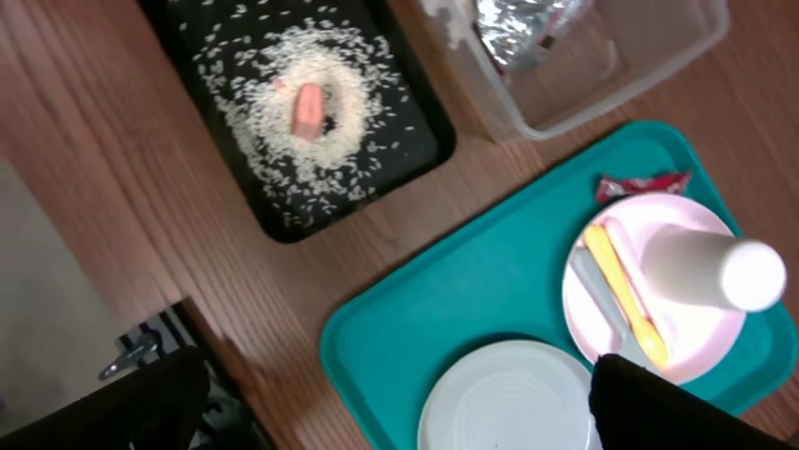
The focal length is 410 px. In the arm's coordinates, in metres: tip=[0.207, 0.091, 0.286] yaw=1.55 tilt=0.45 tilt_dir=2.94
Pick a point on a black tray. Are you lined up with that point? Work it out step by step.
Black tray: at (426, 149)
Where the gripper would land: (373, 256)
Error right in the picture ≈ 0.050 m
Error up in the picture ≈ 0.102 m
Picture right, in the arm's axes = (cos(yaw), sin(yaw)) = (cos(1.55), sin(1.55)) = (0.021, 1.000)
Picture up, in the arm's axes = (-sin(yaw), cos(yaw)) = (-1.000, 0.021)
Move = error right · picture right + error up · picture up = 0.050 · (0.021, 1.000) + 0.102 · (-1.000, 0.021) = (-0.101, 0.052) m
Target = tip + move = (0.207, 0.091) + (-0.101, 0.052) = (0.106, 0.143) m
Distance to move = √((-0.101)² + 0.052²) = 0.114 m
Lined up (within 0.02 m)? 0.114 ≥ 0.02, so no
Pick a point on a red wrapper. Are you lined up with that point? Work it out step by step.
Red wrapper: at (669, 183)
Where the gripper would land: (373, 256)
Error right in the picture ≈ 0.283 m
Error up in the picture ≈ 0.073 m
Picture right, in the arm's axes = (cos(yaw), sin(yaw)) = (cos(1.55), sin(1.55)) = (0.021, 1.000)
Picture up, in the arm's axes = (-sin(yaw), cos(yaw)) = (-1.000, 0.021)
Move = error right · picture right + error up · picture up = 0.283 · (0.021, 1.000) + 0.073 · (-1.000, 0.021) = (-0.067, 0.285) m
Target = tip + move = (0.207, 0.091) + (-0.067, 0.285) = (0.140, 0.376) m
Distance to move = √((-0.067)² + 0.285²) = 0.293 m
Lined up (within 0.02 m)? 0.293 ≥ 0.02, so no
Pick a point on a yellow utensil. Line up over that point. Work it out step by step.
Yellow utensil: at (597, 241)
Where the gripper would land: (373, 256)
Error right in the picture ≈ 0.212 m
Error up in the picture ≈ 0.015 m
Picture right, in the arm's axes = (cos(yaw), sin(yaw)) = (cos(1.55), sin(1.55)) = (0.021, 1.000)
Picture up, in the arm's axes = (-sin(yaw), cos(yaw)) = (-1.000, 0.021)
Move = error right · picture right + error up · picture up = 0.212 · (0.021, 1.000) + 0.015 · (-1.000, 0.021) = (-0.011, 0.212) m
Target = tip + move = (0.207, 0.091) + (-0.011, 0.212) = (0.196, 0.303) m
Distance to move = √((-0.011)² + 0.212²) = 0.212 m
Lined up before moving (within 0.02 m)? 0.212 ≥ 0.02, so no
